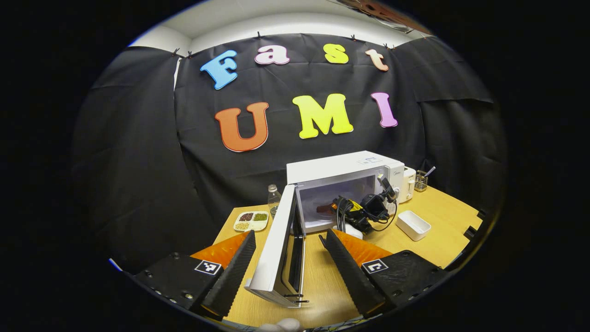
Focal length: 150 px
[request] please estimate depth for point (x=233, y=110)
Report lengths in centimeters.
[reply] It's about 70.0 centimeters away.
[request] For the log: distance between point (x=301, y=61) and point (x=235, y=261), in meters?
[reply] Approximately 1.034 meters.
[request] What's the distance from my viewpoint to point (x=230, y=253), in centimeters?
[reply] Estimated at 9.3 centimeters.
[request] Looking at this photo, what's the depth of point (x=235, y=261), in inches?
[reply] Around 3.2 inches.
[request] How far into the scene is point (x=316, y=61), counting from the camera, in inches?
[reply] It's 27.1 inches away.
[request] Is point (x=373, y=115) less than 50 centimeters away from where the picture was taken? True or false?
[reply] False
